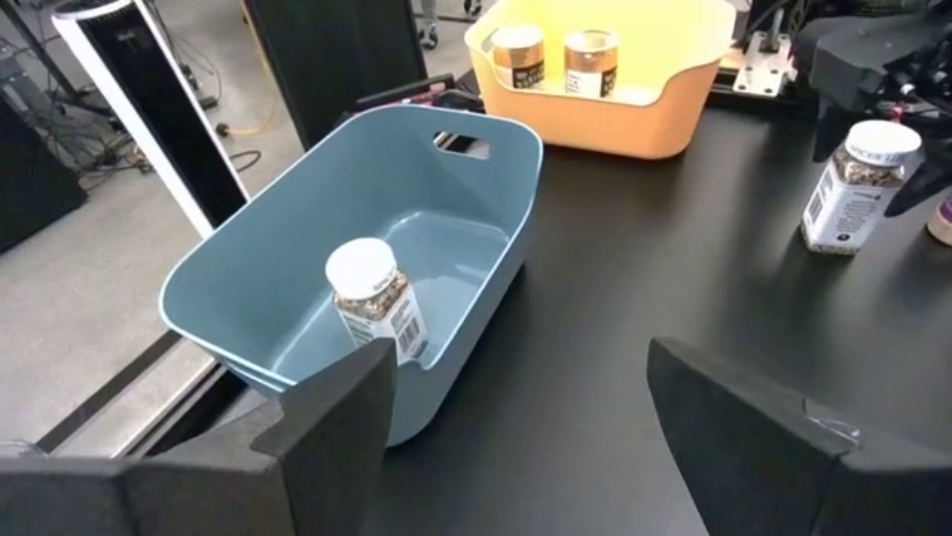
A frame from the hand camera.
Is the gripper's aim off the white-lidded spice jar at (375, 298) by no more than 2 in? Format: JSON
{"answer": false}
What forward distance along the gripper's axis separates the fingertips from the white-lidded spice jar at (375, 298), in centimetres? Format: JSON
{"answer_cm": 20.0}
